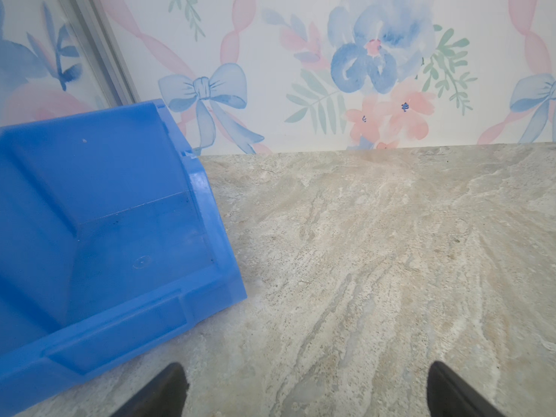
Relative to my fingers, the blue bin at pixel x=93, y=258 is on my left.
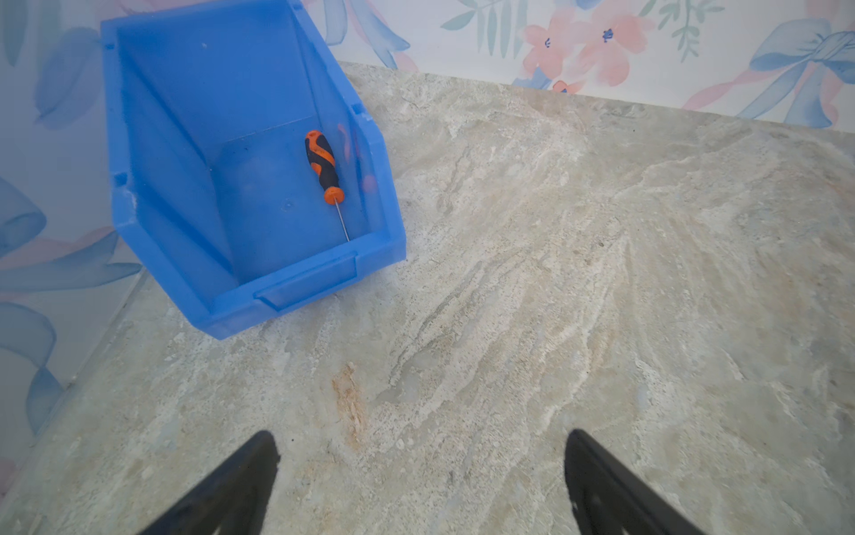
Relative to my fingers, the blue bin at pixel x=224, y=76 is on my left.
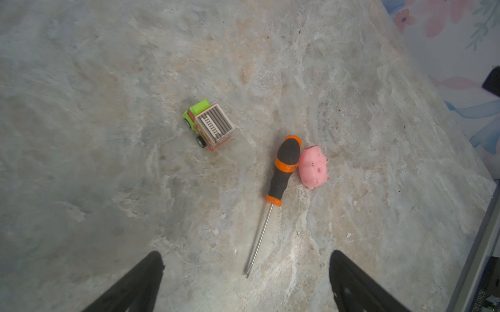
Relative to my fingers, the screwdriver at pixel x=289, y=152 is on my right.
